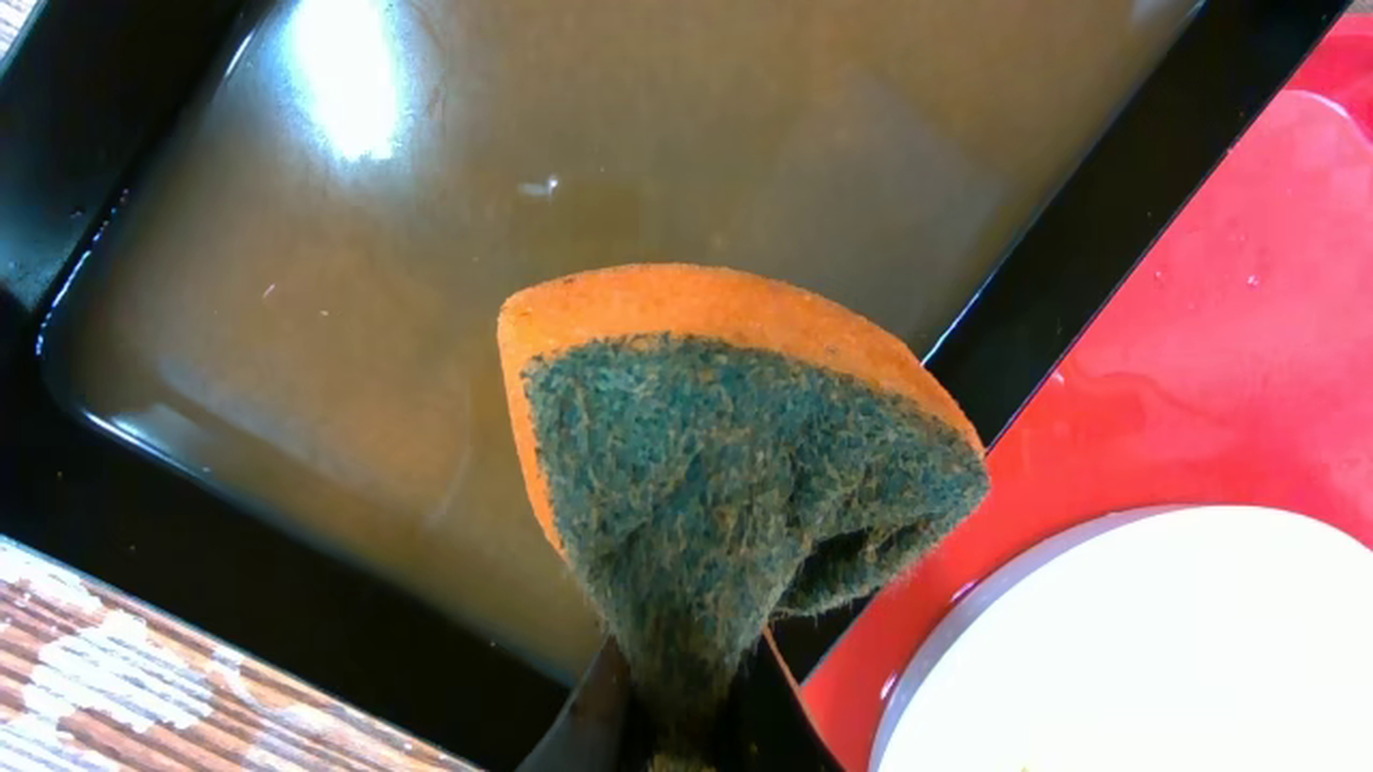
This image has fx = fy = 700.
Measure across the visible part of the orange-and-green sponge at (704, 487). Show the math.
Actual span ≈ 4.7 cm
Edges: (561, 554), (934, 380)
Span in pixels = √((934 - 561)² + (554 - 380)²) = 412 px
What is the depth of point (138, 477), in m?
0.15
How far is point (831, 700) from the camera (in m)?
0.21
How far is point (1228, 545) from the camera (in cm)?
21.3
